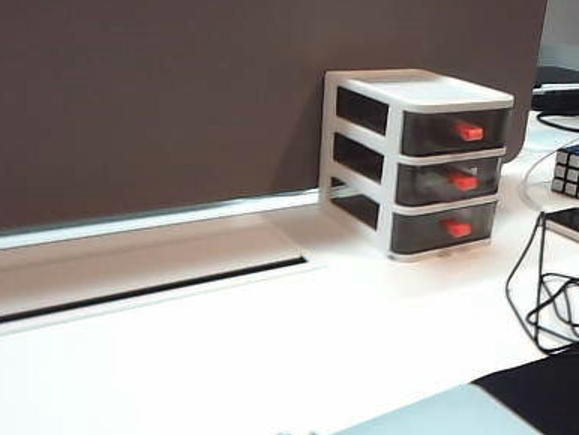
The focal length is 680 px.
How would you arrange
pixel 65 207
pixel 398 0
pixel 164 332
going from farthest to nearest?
pixel 398 0 > pixel 65 207 > pixel 164 332

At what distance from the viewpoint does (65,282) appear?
0.59 meters

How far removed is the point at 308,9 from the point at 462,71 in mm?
230

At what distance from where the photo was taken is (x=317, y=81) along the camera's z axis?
72.4cm

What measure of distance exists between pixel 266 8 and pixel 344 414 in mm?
406

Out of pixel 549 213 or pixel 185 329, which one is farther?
pixel 549 213

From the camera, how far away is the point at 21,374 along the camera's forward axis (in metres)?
0.47

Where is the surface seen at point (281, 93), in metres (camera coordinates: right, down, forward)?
(-0.009, -0.129, 0.711)

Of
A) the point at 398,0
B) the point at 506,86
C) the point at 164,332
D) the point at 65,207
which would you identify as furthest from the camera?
the point at 506,86

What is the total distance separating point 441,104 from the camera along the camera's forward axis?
0.60m

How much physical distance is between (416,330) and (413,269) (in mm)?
114

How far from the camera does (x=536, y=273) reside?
2.087 feet

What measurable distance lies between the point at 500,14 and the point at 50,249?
56.8cm

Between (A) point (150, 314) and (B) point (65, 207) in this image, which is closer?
(A) point (150, 314)

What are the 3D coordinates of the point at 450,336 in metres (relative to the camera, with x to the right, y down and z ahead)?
(0.126, 0.094, 0.527)

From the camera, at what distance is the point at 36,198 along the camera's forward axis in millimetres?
648

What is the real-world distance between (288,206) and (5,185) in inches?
11.50

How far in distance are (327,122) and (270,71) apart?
8.4cm

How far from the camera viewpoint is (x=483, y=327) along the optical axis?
21.30 inches

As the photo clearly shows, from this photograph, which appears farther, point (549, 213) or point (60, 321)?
point (549, 213)

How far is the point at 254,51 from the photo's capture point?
2.228ft

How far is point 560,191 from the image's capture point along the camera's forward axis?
86.7 centimetres

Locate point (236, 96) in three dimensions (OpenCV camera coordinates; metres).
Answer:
(-0.053, -0.122, 0.691)
